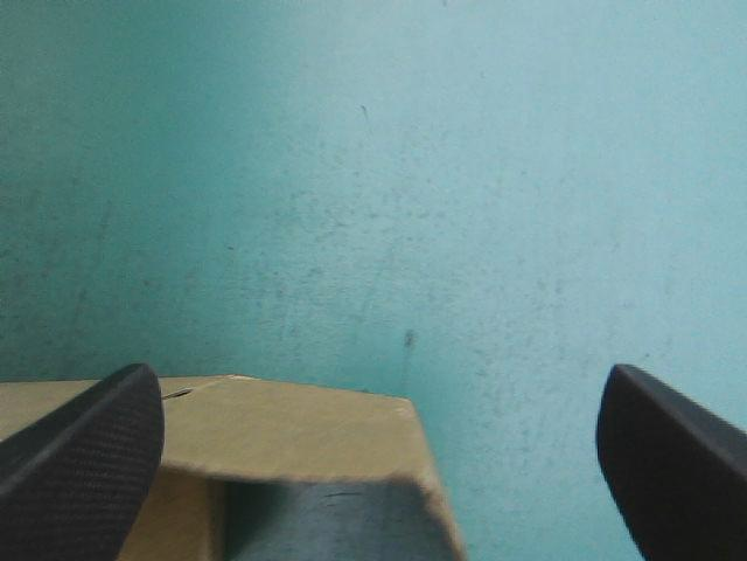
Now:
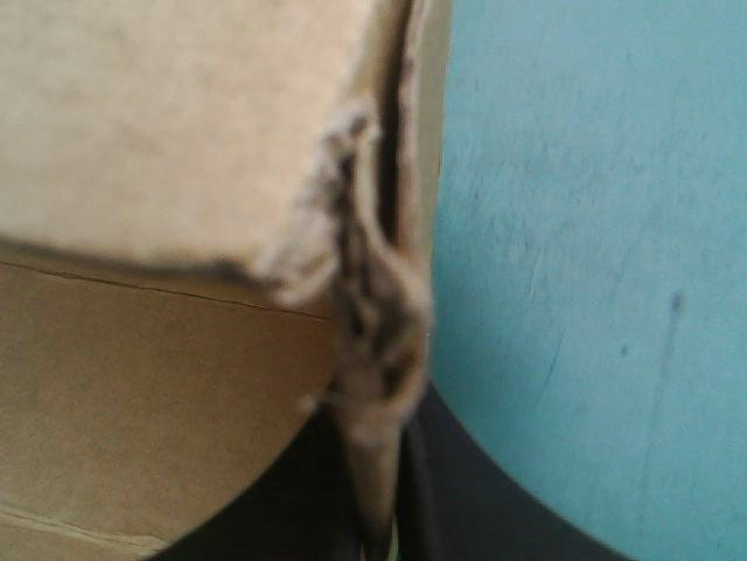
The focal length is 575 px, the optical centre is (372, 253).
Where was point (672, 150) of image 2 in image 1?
[401, 198]
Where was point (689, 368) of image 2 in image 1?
[422, 398]
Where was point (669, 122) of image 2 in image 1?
[397, 173]
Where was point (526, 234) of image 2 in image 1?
[276, 284]
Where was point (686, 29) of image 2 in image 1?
[409, 89]
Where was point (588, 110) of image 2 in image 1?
[328, 165]
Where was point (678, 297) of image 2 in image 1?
[411, 334]
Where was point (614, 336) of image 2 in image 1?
[357, 375]
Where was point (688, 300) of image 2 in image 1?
[419, 335]
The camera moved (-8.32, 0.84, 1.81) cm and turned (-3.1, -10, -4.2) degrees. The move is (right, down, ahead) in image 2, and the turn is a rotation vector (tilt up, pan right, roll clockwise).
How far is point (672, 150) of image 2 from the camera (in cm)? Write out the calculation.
In image 1: (401, 198)
Lens distortion: small
With the camera's turn undone = (401, 198) rotated by (3.1, 10, 4.2) degrees = (509, 171)
Disparity in x = 509 - 672 = -163 px
Pixels from centre = 509 - 372 = 137 px
Depth = (focal length · move right - pixels from centre · move ahead) / disparity = (575 · (-8.32) - 137 · 1.81) / (-163) = (-4784 - 247.97) / (-163) = -5031.97 / (-163) = 30.9 cm
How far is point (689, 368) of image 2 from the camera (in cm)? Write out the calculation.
In image 1: (422, 398)
Lens distortion: small
With the camera's turn undone = (422, 398) rotated by (3.1, 10, 4.2) degrees = (514, 376)
Disparity in x = 514 - 689 = -175 px
Pixels from centre = 514 - 372 = 142 px
Depth = (focal length · move right - pixels from centre · move ahead) / disparity = (575 · (-8.32) - 142 · 1.81) / (-175) = (-4784 - 257.02) / (-175) = -5041.02 / (-175) = 28.8 cm
